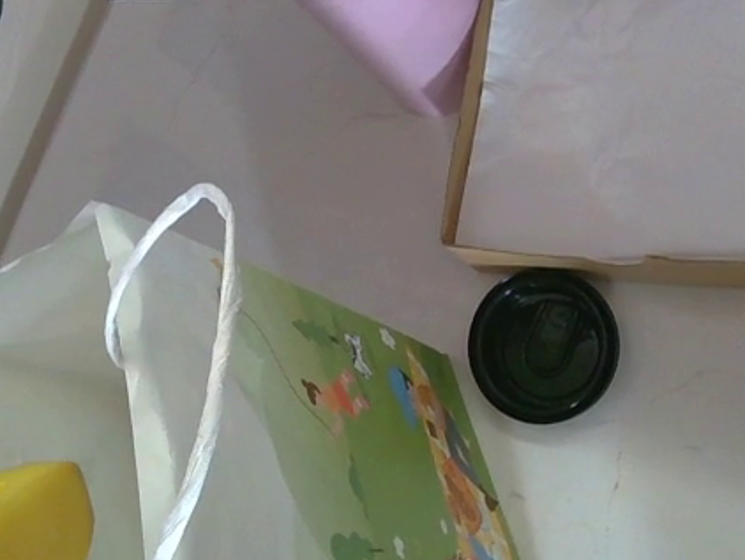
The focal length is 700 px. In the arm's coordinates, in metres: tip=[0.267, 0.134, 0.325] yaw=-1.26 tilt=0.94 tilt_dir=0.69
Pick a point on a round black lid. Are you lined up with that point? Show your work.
Round black lid: at (544, 343)
Spot straight below the gripper: (696, 524)
Offset right in the picture ~ -0.072 m
Offset up in the picture ~ 0.101 m
Picture right, in the arm's axes = (cos(yaw), sin(yaw)) = (cos(-1.26), sin(-1.26)) = (0.306, -0.952)
Picture up, in the arm's axes = (-sin(yaw), cos(yaw)) = (0.952, 0.306)
Move = offset right * picture right + offset up * picture up = -0.072 * (0.306, -0.952) + 0.101 * (0.952, 0.306) = (0.074, 0.099) m
New position = tip + move = (0.267, 0.134) + (0.074, 0.099) = (0.341, 0.233) m
Length of the move = sqrt(0.074**2 + 0.099**2) = 0.124 m
Lined up (within 0.02 m)? 0.124 >= 0.02, so no
